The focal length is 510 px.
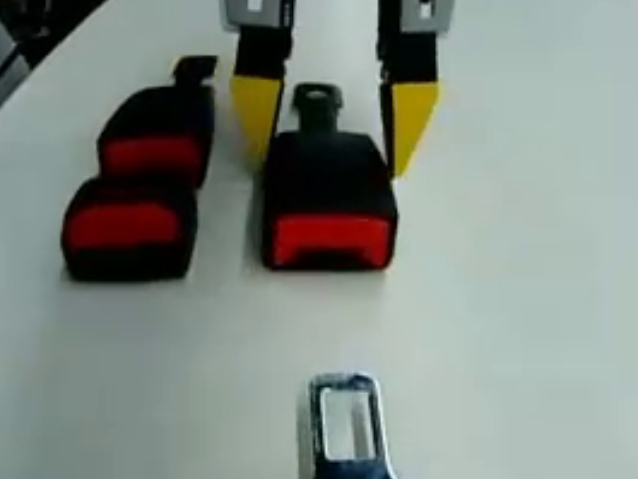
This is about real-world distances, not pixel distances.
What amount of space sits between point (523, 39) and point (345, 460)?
45.7 centimetres

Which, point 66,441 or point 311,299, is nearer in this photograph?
point 66,441

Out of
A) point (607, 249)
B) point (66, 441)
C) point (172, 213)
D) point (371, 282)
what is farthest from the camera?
point (607, 249)

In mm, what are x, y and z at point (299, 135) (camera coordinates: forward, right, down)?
(234, -9, -48)

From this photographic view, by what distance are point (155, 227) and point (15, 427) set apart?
0.299 ft

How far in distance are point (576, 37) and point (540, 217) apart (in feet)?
1.256

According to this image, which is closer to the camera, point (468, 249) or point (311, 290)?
point (311, 290)

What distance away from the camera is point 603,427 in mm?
166

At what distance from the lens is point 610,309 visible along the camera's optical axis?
0.210 meters

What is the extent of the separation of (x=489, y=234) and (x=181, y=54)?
0.268 metres

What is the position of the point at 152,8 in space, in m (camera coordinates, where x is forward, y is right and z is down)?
(0.454, -0.164, -0.234)

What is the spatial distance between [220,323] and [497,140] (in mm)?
208

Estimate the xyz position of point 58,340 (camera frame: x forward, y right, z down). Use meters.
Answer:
(0.180, -0.103, 0.036)

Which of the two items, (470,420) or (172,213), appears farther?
(172,213)

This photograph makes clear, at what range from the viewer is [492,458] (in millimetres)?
156

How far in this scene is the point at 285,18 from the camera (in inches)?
8.16

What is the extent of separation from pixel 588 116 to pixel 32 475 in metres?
0.412

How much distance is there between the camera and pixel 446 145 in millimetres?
292

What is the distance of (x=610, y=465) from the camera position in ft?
0.504

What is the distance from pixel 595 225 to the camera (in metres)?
0.253

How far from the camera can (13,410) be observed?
0.157 meters

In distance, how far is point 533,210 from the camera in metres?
0.256

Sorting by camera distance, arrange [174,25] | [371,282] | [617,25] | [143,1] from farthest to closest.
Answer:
[617,25] → [143,1] → [174,25] → [371,282]
